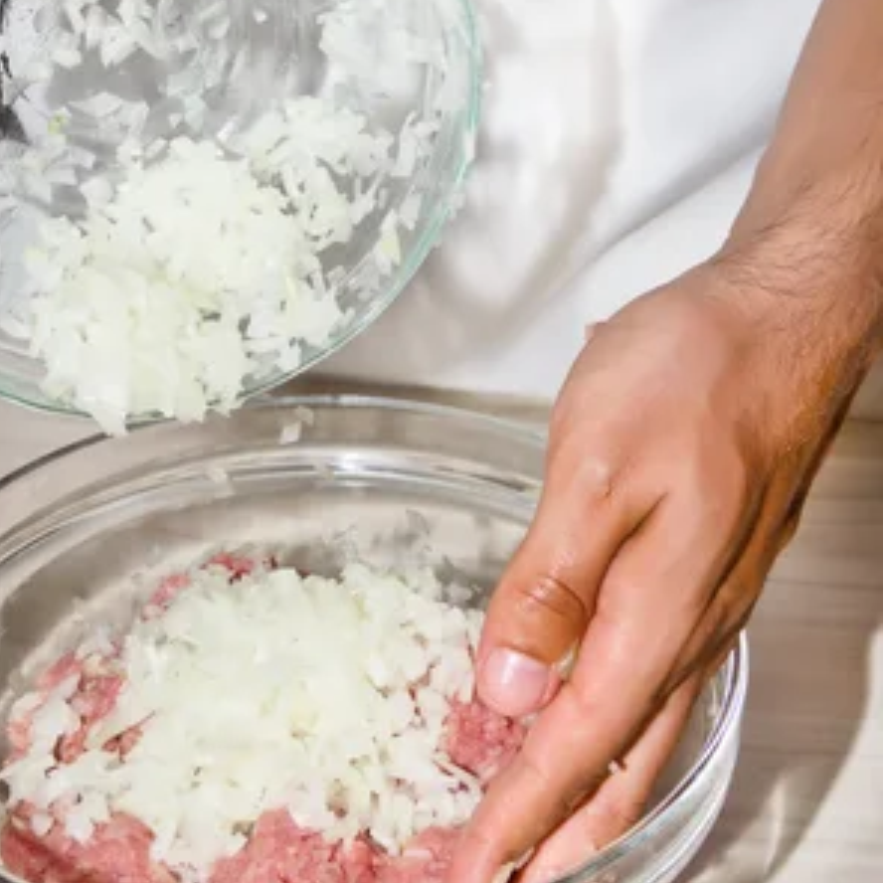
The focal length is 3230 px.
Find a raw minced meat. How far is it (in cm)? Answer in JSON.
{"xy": [269, 729], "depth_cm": 82.0}
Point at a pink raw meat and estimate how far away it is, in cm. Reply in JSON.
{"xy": [269, 851], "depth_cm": 78.9}
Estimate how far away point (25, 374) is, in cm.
82.9
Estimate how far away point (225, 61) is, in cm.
85.5
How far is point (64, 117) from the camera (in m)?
0.848
